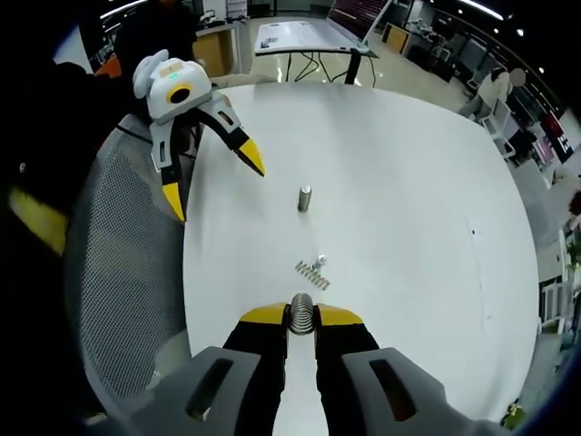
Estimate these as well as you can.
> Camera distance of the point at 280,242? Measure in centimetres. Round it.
Approx. 28 cm.
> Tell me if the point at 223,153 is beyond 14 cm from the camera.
Yes.
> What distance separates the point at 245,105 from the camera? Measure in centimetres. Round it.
Approx. 39 cm.
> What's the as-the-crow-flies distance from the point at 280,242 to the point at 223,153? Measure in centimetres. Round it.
Approx. 20 cm.
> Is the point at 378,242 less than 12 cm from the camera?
No.
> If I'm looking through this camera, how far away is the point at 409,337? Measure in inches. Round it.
Approx. 9 in.
